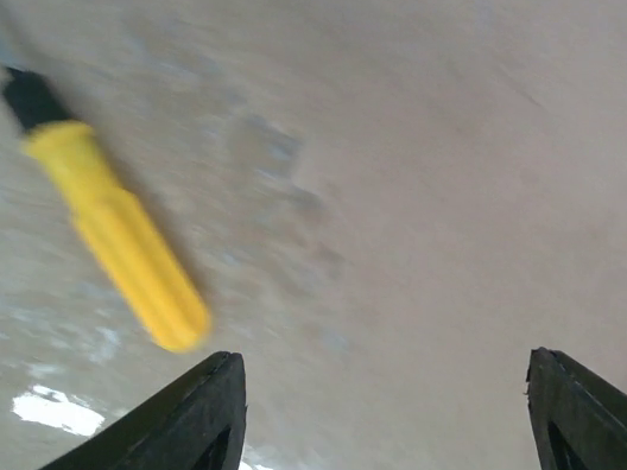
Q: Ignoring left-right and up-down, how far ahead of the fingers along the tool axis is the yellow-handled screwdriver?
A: 0.056m
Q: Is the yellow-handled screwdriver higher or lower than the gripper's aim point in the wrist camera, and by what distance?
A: 0.009m up
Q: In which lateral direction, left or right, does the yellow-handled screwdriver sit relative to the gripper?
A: left
